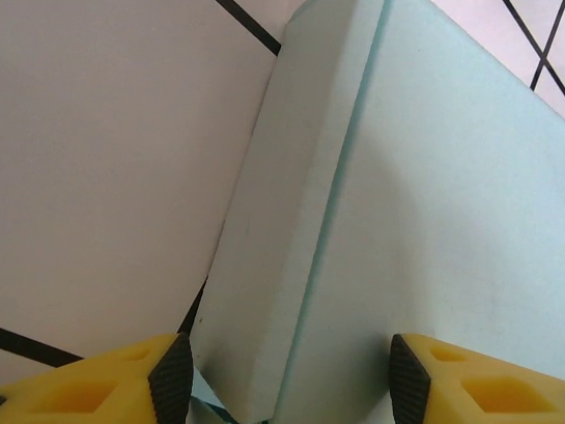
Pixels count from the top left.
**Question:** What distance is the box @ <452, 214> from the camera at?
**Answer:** 10.8 cm

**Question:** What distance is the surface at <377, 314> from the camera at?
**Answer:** 9.4 cm

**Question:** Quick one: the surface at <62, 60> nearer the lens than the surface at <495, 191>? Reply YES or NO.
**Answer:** YES

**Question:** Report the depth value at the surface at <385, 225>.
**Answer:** 9.6 cm

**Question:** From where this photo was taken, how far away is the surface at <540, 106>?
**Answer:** 13.0 cm

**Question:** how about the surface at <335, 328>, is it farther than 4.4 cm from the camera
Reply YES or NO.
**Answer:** YES

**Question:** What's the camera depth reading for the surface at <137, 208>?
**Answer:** 10.3 cm

